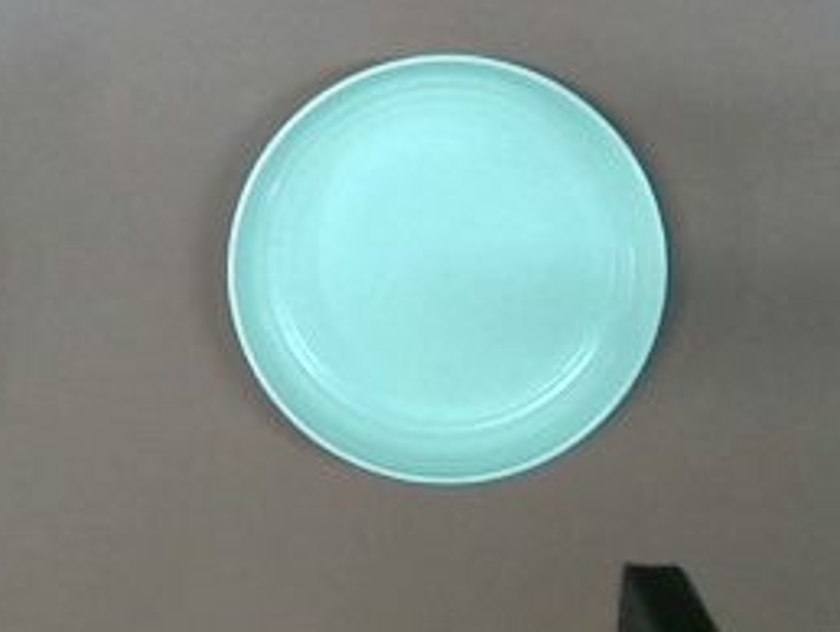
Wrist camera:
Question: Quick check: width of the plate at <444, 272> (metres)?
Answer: 0.199 m

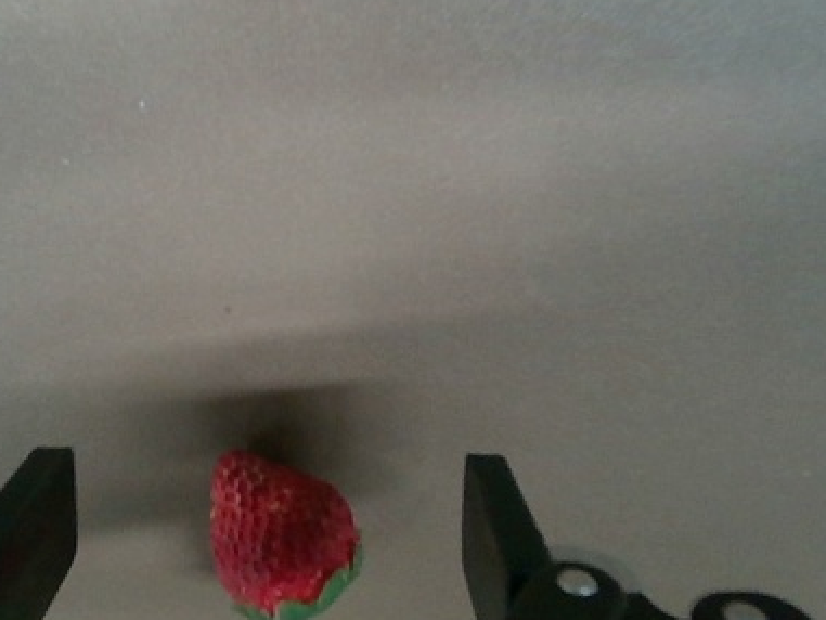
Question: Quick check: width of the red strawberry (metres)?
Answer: 0.032 m

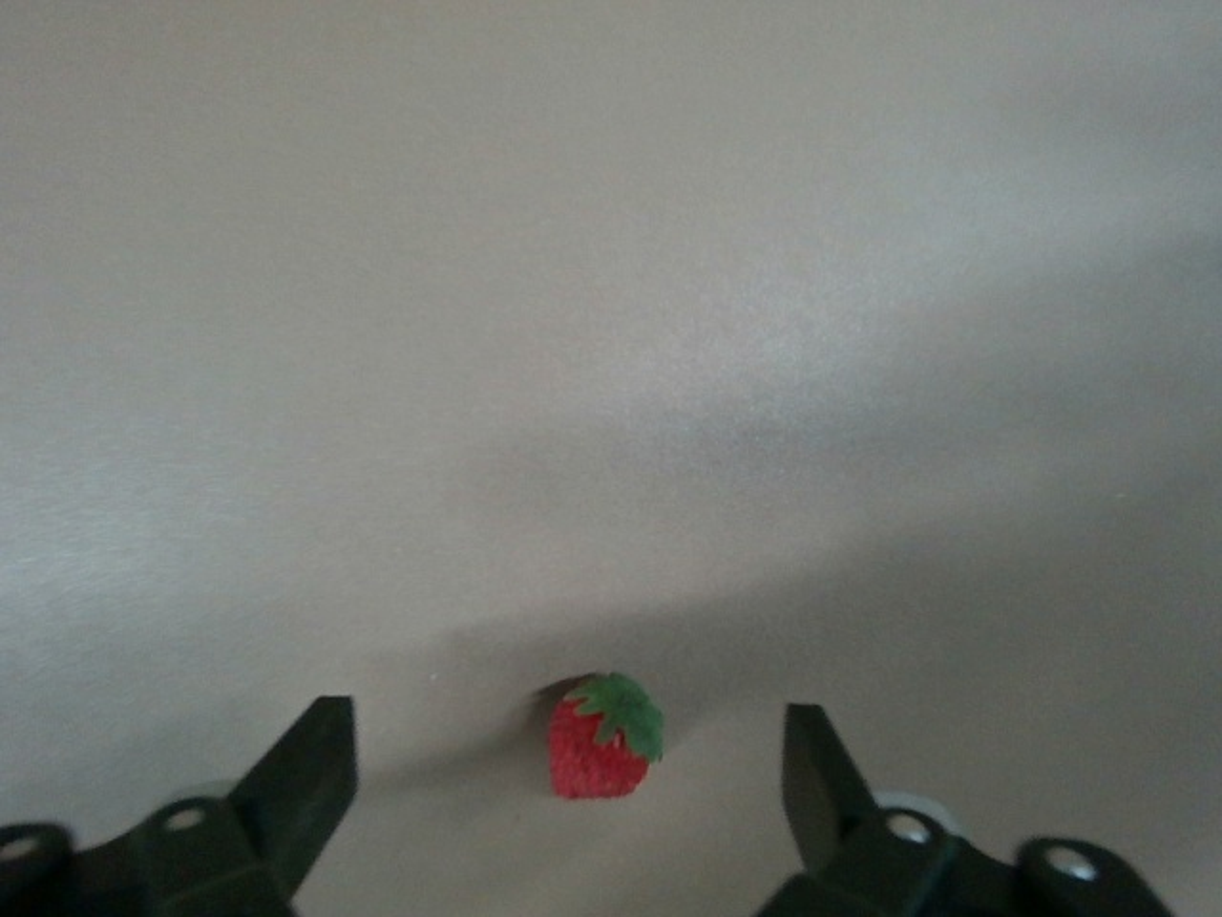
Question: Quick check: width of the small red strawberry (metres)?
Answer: 0.030 m

